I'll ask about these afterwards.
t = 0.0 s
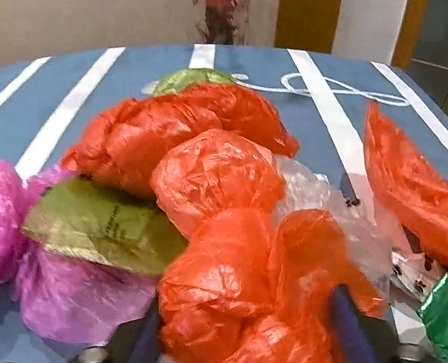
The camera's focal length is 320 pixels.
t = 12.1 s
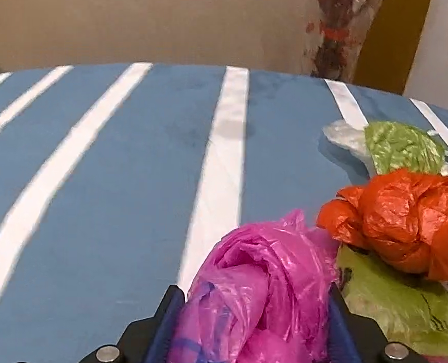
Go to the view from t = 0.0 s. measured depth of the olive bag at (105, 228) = 13.3 cm
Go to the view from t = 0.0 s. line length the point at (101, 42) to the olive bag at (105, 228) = 80.2 cm
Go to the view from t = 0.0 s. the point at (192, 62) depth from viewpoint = 38.4 cm
